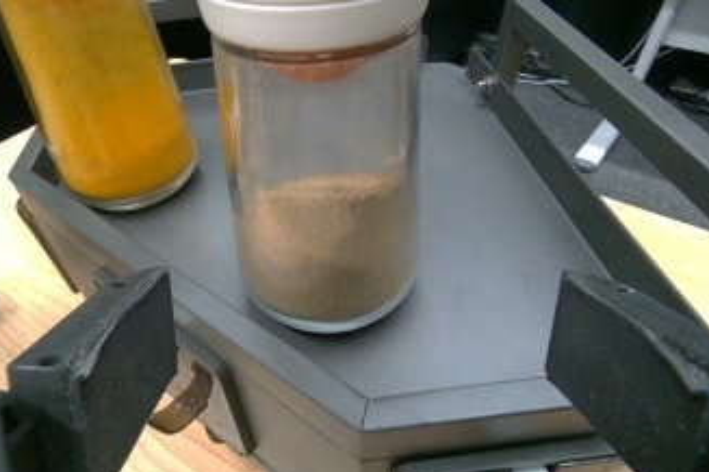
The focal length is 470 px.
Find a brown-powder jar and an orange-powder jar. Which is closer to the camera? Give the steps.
Brown-powder jar: pixel (321, 172), depth ≈ 11.9 cm
Orange-powder jar: pixel (105, 98), depth ≈ 18.0 cm
Comparison: 11.9 < 18.0
Closer: brown-powder jar
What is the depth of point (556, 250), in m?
0.18
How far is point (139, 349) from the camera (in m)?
0.08
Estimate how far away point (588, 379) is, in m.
0.08
